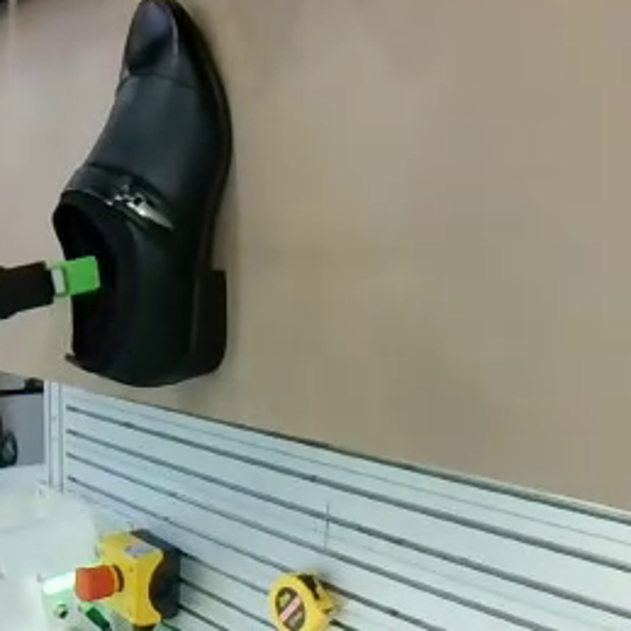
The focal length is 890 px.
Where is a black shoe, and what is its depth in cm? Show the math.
Location: (140, 208)
Endpoints: (67, 188), (221, 193)
Apparent span = sqrt((221 - 67)^2 + (193 - 188)^2) = 154 px
True span ≈ 10.2 cm
Depth = focal length * true span / apparent span = 890 * 10.2 / 154 = 58.9 cm
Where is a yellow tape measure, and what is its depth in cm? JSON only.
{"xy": [300, 602], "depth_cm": 75.1}
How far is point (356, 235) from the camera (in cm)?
49.5
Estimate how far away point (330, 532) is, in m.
0.739
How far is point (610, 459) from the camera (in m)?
0.382
